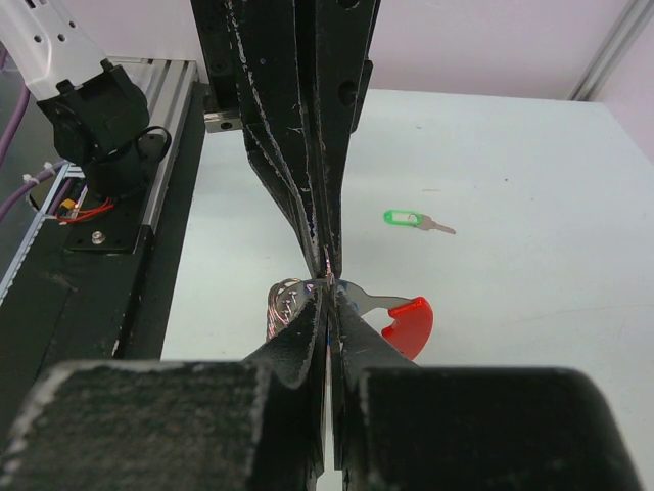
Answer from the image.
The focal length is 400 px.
In camera coordinates, the spot at (597, 171) has a depth of 0.61 m.
As for the spot at (76, 79) and the spot at (81, 458), the farther away is the spot at (76, 79).
Out of the spot at (248, 236) and the spot at (627, 183), the one further from the camera is the spot at (627, 183).
Going straight from the spot at (81, 458) to the spot at (76, 79) covers 0.43 m.
The spot at (175, 39) is at a depth of 0.65 m.
